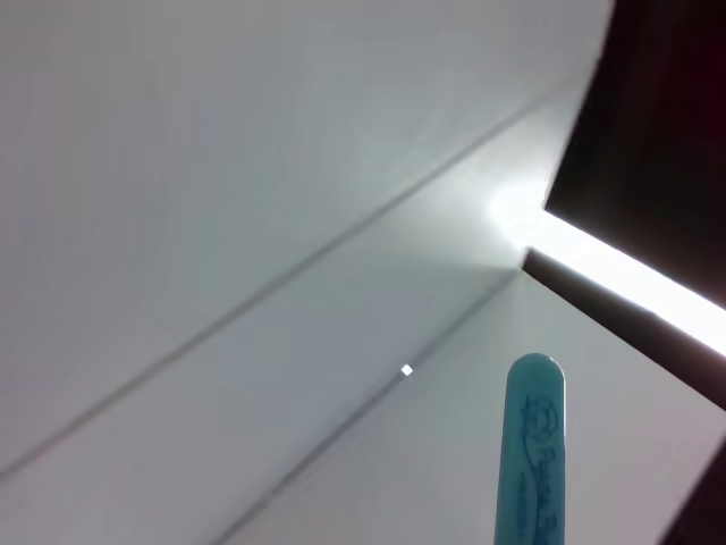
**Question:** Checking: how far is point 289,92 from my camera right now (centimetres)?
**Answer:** 50

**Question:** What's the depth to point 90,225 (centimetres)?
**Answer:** 43

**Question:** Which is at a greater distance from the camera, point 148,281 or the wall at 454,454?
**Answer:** wall at 454,454

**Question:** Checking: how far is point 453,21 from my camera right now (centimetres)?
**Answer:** 62

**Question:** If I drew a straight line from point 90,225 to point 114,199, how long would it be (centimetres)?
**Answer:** 2

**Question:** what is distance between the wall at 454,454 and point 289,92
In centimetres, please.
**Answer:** 65

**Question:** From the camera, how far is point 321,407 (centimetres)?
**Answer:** 88

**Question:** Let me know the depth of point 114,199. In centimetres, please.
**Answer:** 43

